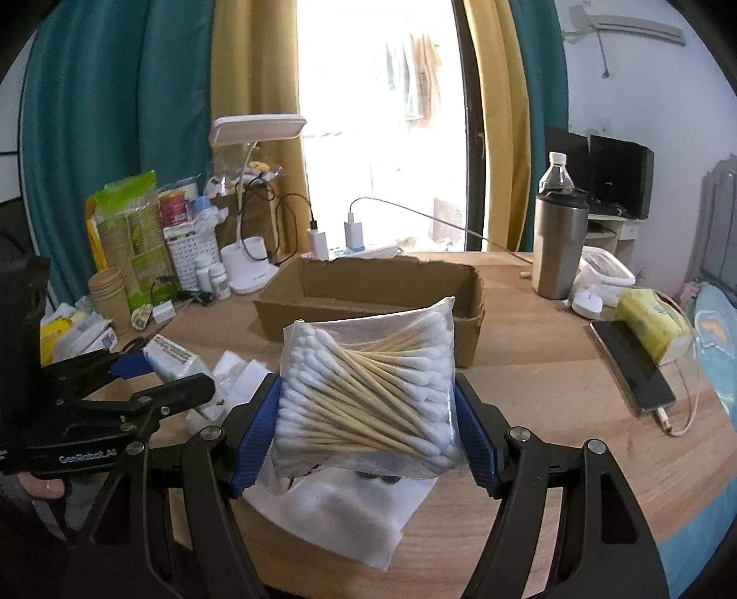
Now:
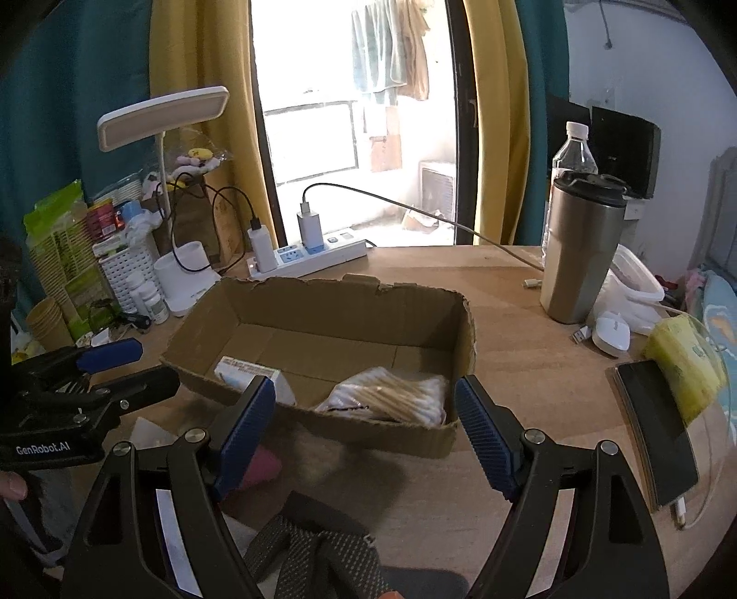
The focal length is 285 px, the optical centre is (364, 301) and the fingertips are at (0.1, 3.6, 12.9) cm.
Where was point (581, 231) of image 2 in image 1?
[556, 227]
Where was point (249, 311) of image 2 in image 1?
[314, 285]
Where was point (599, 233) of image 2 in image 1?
[569, 228]
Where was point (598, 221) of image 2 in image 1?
[568, 219]
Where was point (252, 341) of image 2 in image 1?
[319, 306]
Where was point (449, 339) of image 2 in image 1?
[466, 299]
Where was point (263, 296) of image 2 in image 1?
[330, 272]
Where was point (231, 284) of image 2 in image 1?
[304, 263]
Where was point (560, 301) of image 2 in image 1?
[545, 281]
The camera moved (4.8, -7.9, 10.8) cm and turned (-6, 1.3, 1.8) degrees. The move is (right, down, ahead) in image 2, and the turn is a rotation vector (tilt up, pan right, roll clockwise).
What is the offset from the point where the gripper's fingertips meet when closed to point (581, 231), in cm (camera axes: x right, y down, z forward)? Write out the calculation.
Same point in image 1: (556, 227)
Lens distortion: too large to triangulate
Estimated depth ≈ 21.0 cm
Right of the camera ≈ 21.2 cm
Down from the camera ≈ -6.8 cm
From the fingertips = (right, down, depth) - fingertips = (21.2, -6.8, 21.0) - (0.1, 3.6, 12.9) = (21.1, -10.4, 8.1) cm
Between the fingers? no
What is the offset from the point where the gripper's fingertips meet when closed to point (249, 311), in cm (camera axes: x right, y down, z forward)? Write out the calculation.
Same point in image 1: (314, 285)
Lens distortion: too large to triangulate
Estimated depth ≈ 31.2 cm
Right of the camera ≈ -13.3 cm
Down from the camera ≈ 1.2 cm
From the fingertips = (right, down, depth) - fingertips = (-13.3, 1.2, 31.2) - (0.1, 3.6, 12.9) = (-13.4, -2.4, 18.3) cm
Between the fingers? no
